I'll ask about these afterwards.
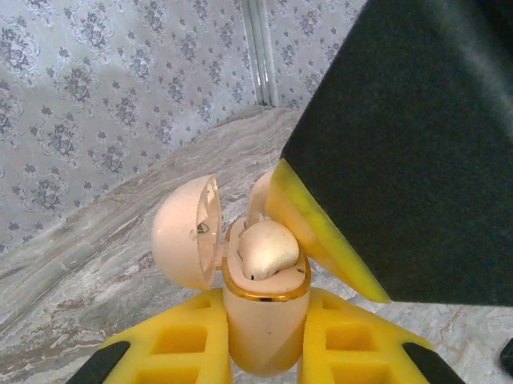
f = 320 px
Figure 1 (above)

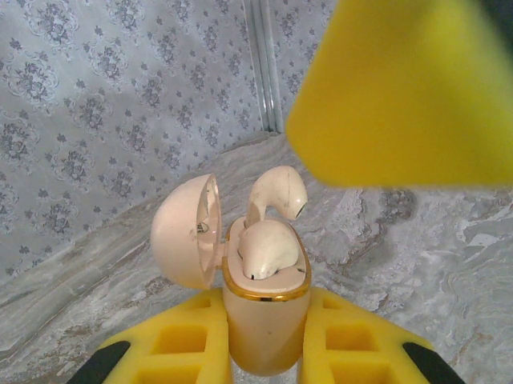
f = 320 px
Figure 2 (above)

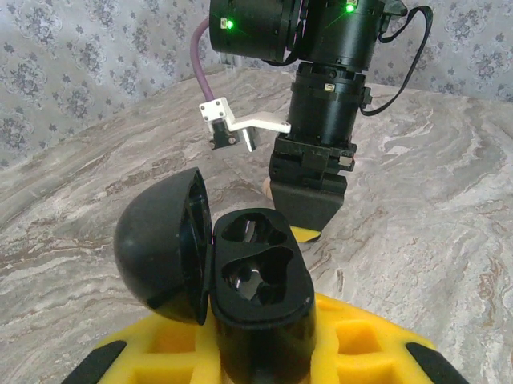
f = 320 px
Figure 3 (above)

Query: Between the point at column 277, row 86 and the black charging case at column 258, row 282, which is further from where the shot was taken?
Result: The point at column 277, row 86
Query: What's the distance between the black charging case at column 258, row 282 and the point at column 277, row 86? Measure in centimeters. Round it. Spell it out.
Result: Sixty-two centimetres
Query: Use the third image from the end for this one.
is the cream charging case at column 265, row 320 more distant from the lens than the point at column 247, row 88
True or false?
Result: False
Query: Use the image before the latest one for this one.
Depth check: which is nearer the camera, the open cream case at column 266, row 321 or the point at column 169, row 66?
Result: The open cream case at column 266, row 321
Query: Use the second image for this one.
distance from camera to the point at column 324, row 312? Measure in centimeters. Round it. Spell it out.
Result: Seven centimetres
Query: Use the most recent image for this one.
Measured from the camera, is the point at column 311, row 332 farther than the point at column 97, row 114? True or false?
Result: False
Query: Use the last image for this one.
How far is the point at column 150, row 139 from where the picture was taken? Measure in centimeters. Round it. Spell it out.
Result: Fifty-one centimetres
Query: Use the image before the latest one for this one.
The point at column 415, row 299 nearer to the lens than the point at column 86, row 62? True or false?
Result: True
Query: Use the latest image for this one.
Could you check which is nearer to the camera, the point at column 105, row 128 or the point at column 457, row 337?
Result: The point at column 457, row 337
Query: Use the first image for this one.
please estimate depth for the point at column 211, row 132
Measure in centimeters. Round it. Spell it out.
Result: Sixty-six centimetres
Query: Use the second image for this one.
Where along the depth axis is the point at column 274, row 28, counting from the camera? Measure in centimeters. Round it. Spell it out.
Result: Seventy-three centimetres
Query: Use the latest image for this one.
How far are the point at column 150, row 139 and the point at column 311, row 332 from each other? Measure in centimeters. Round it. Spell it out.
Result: Fifty centimetres
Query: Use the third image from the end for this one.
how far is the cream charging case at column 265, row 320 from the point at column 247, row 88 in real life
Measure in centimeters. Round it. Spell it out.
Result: Seventy-eight centimetres
